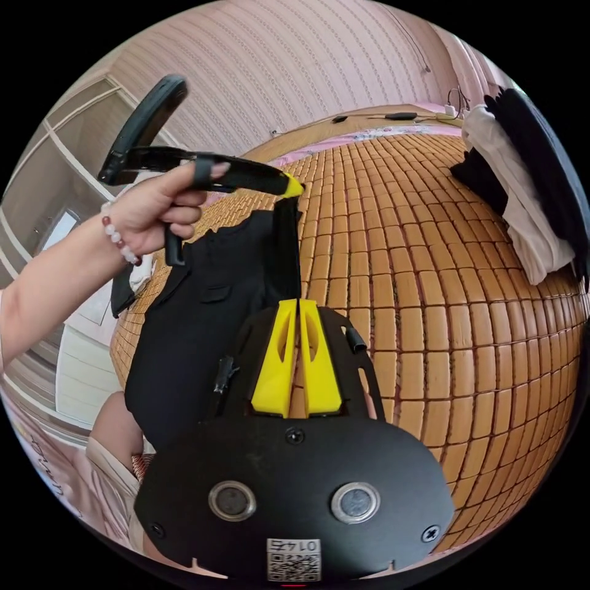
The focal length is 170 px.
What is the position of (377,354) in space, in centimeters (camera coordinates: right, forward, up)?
(7.3, 14.2, -4.9)

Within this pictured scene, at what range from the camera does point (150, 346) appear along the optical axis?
340mm

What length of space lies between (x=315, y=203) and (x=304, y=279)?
0.582ft

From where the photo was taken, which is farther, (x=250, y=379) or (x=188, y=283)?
(x=188, y=283)

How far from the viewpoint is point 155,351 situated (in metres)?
0.318

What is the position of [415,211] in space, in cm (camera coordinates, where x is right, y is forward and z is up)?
(17.1, 19.3, 12.8)

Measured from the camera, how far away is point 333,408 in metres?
0.056

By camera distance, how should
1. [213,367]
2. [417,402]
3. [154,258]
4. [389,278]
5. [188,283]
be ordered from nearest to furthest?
[417,402], [389,278], [213,367], [188,283], [154,258]

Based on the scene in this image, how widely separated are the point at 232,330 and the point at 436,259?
27.6 centimetres

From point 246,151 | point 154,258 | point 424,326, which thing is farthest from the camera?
point 246,151

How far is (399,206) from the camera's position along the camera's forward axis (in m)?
0.209

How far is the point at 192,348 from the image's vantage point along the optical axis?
0.258 m

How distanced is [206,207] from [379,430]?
969 millimetres

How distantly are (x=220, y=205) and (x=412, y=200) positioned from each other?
26.86 inches

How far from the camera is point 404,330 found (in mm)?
140

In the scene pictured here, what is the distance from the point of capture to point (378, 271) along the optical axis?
0.589 ft

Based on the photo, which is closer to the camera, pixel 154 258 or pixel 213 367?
pixel 213 367

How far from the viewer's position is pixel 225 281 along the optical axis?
0.298 meters

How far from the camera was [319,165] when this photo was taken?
1.277 ft

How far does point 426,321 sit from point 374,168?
342 millimetres

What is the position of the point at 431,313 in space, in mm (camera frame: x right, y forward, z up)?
(128, 133, -11)

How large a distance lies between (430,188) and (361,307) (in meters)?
0.250

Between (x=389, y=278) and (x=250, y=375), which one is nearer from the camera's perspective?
(x=250, y=375)
